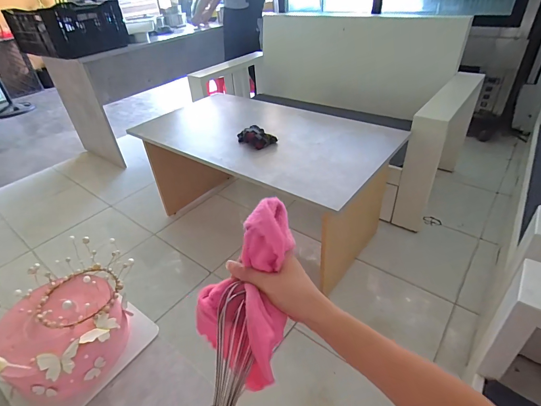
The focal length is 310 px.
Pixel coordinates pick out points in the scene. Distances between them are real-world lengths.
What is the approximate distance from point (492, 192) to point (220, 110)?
1.352m

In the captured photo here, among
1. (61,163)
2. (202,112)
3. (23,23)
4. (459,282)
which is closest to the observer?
(459,282)

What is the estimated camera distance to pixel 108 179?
1.924 meters

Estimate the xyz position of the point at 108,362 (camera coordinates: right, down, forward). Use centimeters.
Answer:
(-25.7, 25.3, 50.1)

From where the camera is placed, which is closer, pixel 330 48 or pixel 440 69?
pixel 440 69

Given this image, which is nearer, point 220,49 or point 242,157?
point 242,157

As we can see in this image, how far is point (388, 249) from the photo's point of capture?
1384mm

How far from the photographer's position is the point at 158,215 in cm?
154.5

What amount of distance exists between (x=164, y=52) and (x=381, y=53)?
136.9 centimetres

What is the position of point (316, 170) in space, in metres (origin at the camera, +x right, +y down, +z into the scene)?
(0.143, -0.101, 0.972)

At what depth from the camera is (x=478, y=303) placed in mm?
1111

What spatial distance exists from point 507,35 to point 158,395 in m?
2.269

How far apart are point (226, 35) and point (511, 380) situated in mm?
2341

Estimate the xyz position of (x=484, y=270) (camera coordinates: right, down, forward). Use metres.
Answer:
(0.798, 0.252, 1.187)

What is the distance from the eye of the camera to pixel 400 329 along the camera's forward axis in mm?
1151

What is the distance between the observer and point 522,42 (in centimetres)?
160.4

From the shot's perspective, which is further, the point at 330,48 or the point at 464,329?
the point at 330,48

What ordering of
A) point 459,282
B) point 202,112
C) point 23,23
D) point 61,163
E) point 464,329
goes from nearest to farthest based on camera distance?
point 464,329, point 459,282, point 202,112, point 23,23, point 61,163

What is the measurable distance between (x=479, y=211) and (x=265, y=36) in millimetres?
1602

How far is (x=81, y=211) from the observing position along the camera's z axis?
1.640 meters

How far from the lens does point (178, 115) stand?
4.776 ft

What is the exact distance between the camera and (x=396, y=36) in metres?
1.591

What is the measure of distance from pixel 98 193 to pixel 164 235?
607mm
